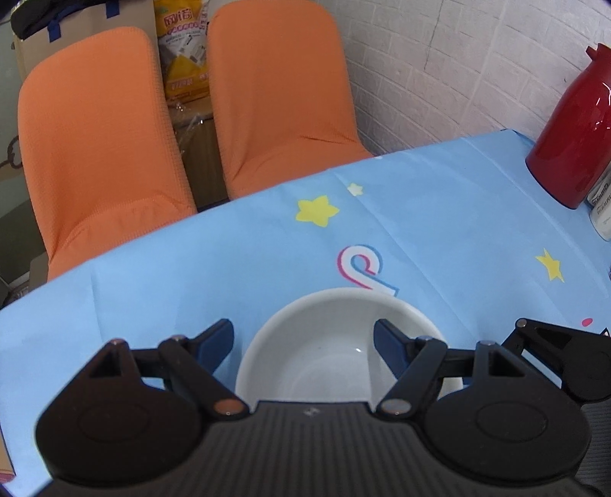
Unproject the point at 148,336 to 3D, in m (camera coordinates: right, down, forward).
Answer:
(-0.115, 0.056, 0.167)

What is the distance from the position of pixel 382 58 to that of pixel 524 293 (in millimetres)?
764

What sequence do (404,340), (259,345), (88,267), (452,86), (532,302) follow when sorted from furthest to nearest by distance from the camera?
(452,86), (532,302), (88,267), (259,345), (404,340)

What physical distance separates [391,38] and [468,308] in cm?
77.1

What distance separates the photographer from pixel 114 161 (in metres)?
0.45

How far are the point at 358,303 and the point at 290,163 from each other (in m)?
0.58

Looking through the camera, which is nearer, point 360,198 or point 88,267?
point 88,267

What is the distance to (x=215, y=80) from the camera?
498mm

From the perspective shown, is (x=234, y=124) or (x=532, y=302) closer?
(x=532, y=302)

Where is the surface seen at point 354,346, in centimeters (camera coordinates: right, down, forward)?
(2.6, 5.9, 17.6)

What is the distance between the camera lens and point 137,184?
49.9cm

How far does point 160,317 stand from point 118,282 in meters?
0.05

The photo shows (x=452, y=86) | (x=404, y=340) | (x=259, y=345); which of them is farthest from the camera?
(x=452, y=86)

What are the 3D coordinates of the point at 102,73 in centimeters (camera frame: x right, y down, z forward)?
(-40.4, -34.3, 33.9)

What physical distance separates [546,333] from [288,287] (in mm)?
177

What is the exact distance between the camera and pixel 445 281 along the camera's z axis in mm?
222

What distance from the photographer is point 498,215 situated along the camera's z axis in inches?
11.17

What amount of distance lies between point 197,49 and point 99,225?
61.9 centimetres

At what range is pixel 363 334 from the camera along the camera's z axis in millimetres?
169

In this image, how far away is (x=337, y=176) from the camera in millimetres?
281

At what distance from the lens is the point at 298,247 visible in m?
0.23

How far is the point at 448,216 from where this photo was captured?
26.8cm
